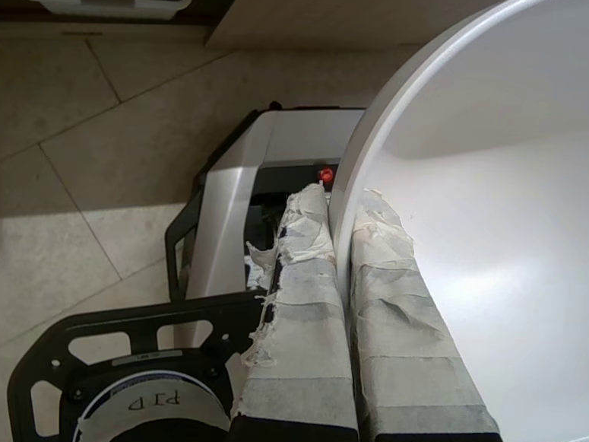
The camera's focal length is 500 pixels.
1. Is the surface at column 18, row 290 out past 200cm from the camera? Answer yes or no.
no
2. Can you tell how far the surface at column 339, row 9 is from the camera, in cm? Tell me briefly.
The camera is 77.9cm from the surface at column 339, row 9.
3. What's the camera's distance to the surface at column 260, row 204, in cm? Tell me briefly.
Maybe 91.4cm.
